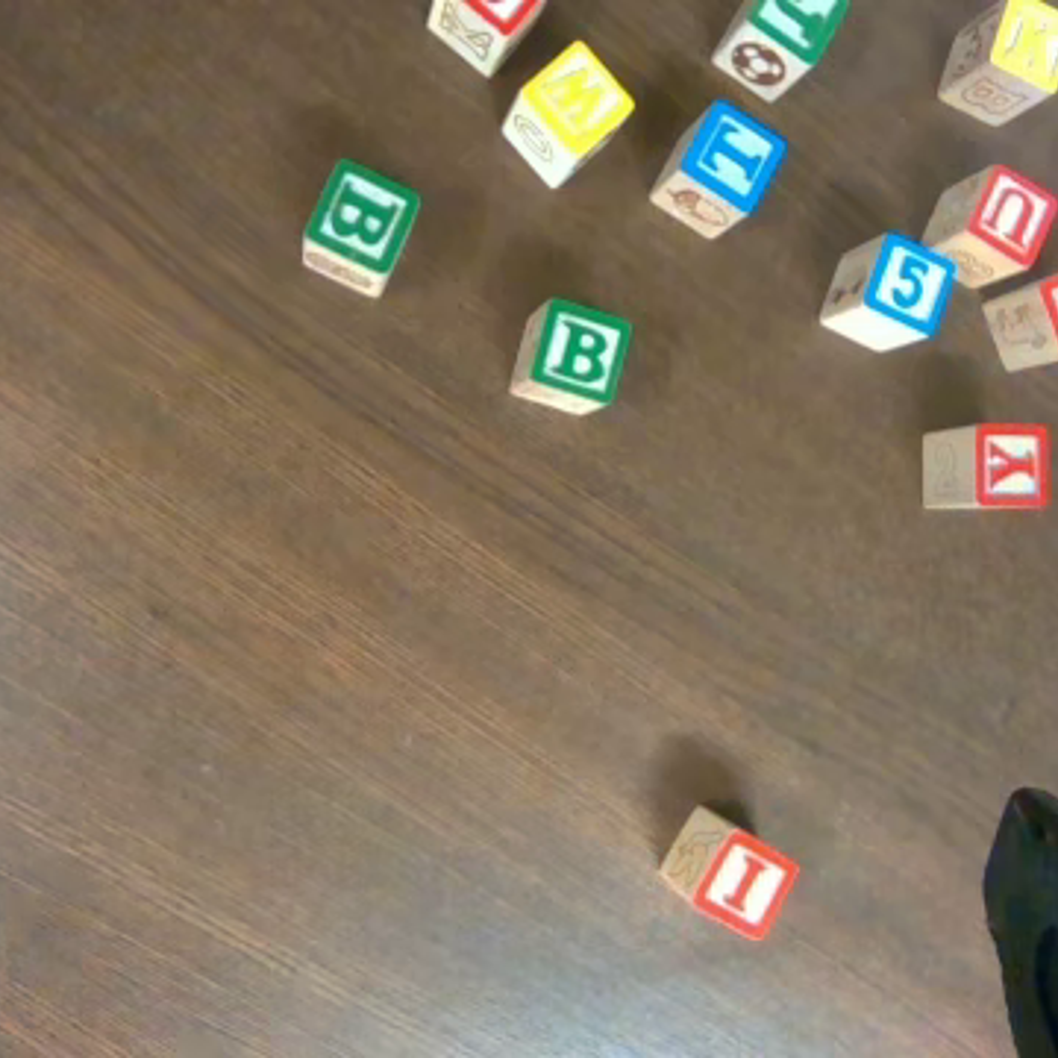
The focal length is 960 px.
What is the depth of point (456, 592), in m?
0.347
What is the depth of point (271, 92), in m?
0.338
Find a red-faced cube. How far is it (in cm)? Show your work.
Pixel: (983, 459)
Edge pixels: (987, 424), (987, 509)
Apparent size = 509 - 424 = 85 px
Physical size ~ 3.1 cm
Depth = focal length * physical size / apparent size = 960 * 3.1 / 85 = 35.0 cm
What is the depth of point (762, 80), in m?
0.359
